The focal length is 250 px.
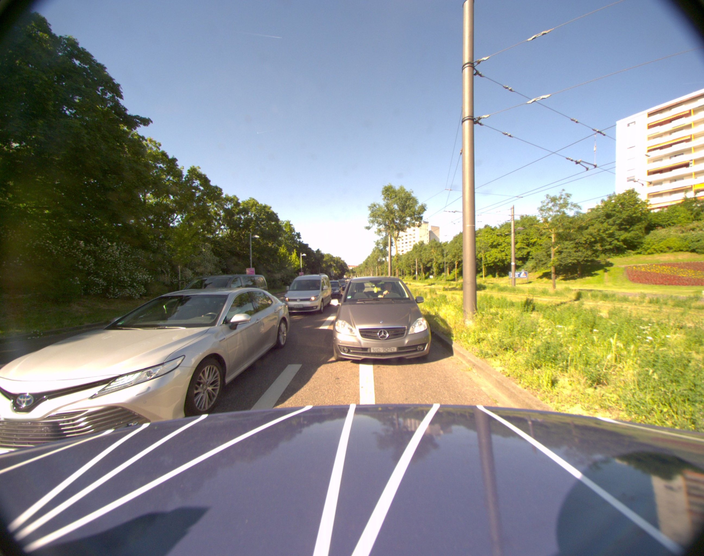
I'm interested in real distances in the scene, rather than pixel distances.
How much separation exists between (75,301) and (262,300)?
43.1 feet

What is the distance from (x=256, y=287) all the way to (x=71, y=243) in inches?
497

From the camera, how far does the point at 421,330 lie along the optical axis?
442cm

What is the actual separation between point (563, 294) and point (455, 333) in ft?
47.5

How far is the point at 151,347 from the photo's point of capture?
2.90 m

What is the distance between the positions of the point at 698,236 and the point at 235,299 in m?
52.8

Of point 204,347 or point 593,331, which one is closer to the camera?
point 204,347

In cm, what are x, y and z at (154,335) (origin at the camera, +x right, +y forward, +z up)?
(-271, 337, -75)

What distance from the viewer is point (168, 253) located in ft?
60.3

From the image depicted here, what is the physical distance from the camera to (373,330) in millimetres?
4191

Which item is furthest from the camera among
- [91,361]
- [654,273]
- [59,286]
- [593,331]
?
[654,273]

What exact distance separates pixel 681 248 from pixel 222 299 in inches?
2090

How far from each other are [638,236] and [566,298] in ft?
124

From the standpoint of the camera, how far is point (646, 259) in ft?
110

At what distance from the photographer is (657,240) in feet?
111

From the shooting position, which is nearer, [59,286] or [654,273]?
[59,286]

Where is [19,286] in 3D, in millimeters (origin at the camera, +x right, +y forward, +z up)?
(-15703, 11624, -265)

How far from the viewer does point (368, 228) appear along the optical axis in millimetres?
20963

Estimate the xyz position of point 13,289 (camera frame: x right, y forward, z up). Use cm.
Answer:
(-1540, 1121, -38)

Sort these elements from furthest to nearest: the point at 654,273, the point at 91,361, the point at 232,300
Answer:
1. the point at 654,273
2. the point at 232,300
3. the point at 91,361

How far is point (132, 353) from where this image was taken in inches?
109

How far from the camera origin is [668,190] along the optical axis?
5676cm

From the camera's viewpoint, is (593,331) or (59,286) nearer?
(593,331)
